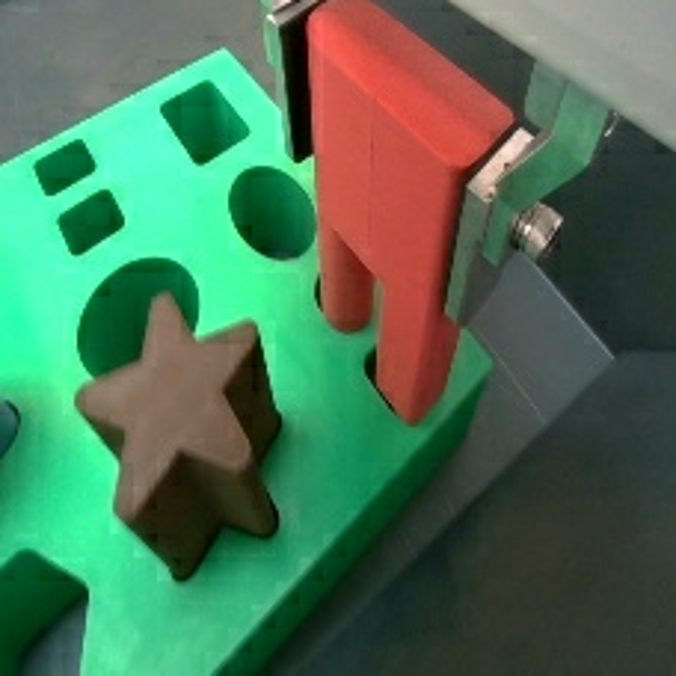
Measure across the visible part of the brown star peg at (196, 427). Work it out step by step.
True span ~ 5.1 cm
Edge pixels: (119, 456), (271, 400)
Span in pixels = sqrt((271 - 119)**2 + (456 - 400)**2) = 162 px
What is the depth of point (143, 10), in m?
0.410
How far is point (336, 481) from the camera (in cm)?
17.3
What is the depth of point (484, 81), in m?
0.288
